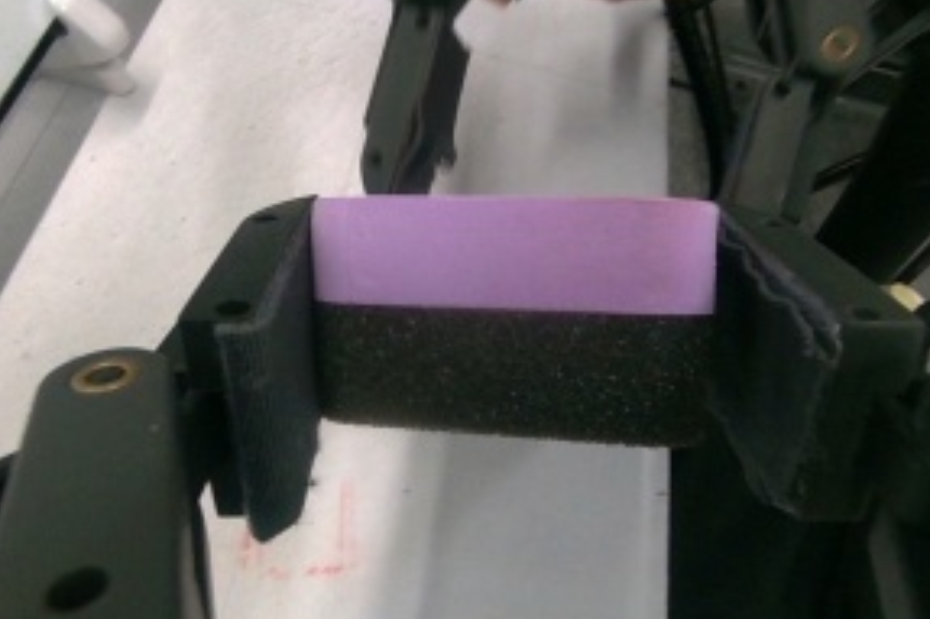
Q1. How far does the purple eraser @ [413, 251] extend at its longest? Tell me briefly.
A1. Estimated 5.5 cm.

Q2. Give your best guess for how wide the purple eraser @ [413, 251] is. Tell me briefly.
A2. Around 1.5 cm, I'd say.

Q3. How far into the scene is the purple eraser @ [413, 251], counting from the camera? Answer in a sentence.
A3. Its depth is about 9.7 cm.

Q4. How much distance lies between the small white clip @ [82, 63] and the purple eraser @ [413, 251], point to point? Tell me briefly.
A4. Straight line: 17.2 cm.

